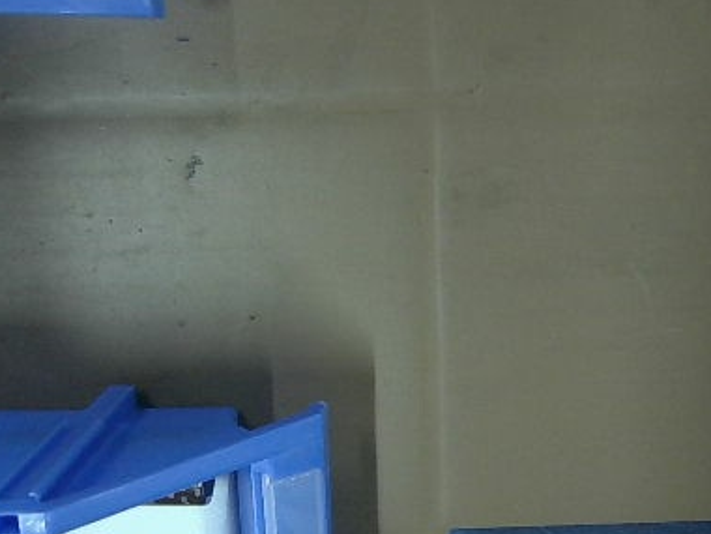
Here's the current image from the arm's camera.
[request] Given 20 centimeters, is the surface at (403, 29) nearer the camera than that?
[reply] no
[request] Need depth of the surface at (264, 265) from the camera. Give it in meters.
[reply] It's about 0.448 meters away.
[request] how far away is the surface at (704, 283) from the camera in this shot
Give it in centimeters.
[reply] Maybe 43.4 centimeters.
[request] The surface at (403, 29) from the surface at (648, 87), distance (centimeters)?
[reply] I get 12.3 centimeters.
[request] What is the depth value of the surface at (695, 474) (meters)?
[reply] 0.459 meters or so.
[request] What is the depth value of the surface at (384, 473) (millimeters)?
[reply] I'd estimate 471 millimeters.
